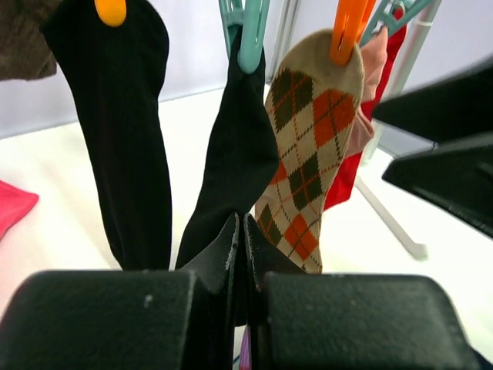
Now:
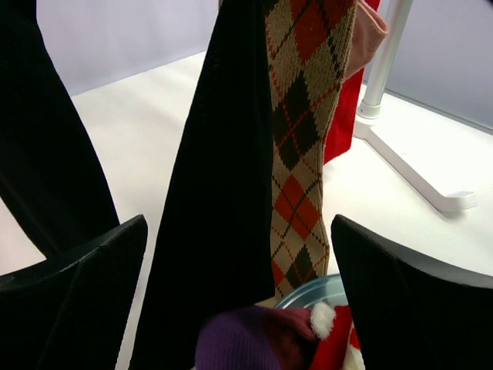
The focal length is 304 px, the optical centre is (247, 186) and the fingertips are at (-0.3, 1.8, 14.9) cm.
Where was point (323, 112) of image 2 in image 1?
[327, 178]
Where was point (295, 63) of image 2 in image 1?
[312, 146]
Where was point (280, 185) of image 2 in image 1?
[290, 220]
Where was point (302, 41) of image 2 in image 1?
[318, 135]
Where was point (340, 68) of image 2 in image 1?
[340, 154]
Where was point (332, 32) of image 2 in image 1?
[337, 135]
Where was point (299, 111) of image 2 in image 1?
[311, 174]
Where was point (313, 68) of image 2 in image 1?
[323, 152]
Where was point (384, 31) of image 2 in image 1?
[371, 135]
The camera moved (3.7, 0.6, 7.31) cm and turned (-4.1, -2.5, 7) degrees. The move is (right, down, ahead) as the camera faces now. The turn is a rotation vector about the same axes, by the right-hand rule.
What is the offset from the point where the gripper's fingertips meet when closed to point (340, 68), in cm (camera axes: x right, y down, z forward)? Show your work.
In image 1: (340, 154)
Lens distortion: small
With the camera's turn undone = (340, 154) rotated by (4.1, 2.5, -7) degrees = (350, 119)
Shift in y = 119 - 68 = 51 px
Pixels from centre = 119 - 186 = -67 px
Depth = (focal length * move down - pixels from centre * move ahead) / shift = (304 * 0.6 - (-67) * 7.31) / 51 = (182.4 - (-489.77)) / 51 = 672.17 / 51 = 13.2 cm
Right of the camera = (x - centre x) * depth / focal length = (340 - 247) * 13.2 / 304 = 4.0 cm
Down from the camera = (y - centre y) * depth / focal length = (68 - 186) * 13.2 / 304 = -5.1 cm
Offset = (right, down, depth) - fingertips = (4.0, -5.1, 13.2) - (-0.3, 1.8, 14.9) = (4.3, -6.9, -1.7) cm
Would the fingertips close on that exact spot? no
